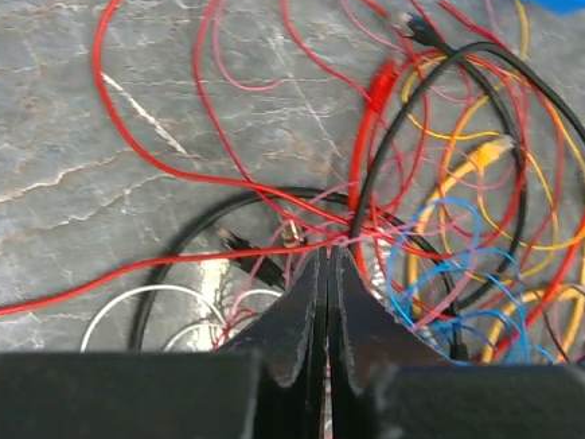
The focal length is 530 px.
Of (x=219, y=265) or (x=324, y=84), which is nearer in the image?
(x=219, y=265)

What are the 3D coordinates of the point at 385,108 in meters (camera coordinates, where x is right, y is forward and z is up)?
(0.060, 0.335, 0.072)

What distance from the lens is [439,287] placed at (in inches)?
14.06

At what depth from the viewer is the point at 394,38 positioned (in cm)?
33.9

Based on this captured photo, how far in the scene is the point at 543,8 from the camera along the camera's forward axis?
39.4 cm

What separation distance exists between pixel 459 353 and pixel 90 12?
30.2 centimetres

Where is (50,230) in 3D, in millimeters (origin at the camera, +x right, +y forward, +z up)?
(-117, 265, -5)

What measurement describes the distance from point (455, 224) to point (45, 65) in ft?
0.880

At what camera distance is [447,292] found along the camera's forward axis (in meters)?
0.360

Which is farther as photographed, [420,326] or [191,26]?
[420,326]

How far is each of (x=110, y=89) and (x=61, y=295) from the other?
106 mm

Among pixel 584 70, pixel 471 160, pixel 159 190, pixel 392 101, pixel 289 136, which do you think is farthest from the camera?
pixel 584 70

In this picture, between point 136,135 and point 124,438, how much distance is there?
26.3cm

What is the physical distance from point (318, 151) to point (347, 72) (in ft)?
0.180

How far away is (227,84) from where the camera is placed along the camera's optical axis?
296mm

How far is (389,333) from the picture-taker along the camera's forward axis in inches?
3.38

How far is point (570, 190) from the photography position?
41.5cm

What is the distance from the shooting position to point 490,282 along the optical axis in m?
0.376

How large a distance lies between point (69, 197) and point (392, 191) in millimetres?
190

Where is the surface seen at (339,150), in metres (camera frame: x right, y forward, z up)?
(0.030, 0.326, 0.043)

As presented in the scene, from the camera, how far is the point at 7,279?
0.259 meters

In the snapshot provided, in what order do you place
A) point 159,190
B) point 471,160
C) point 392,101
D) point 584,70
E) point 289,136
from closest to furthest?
point 159,190 → point 289,136 → point 392,101 → point 471,160 → point 584,70

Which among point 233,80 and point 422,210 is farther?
point 422,210
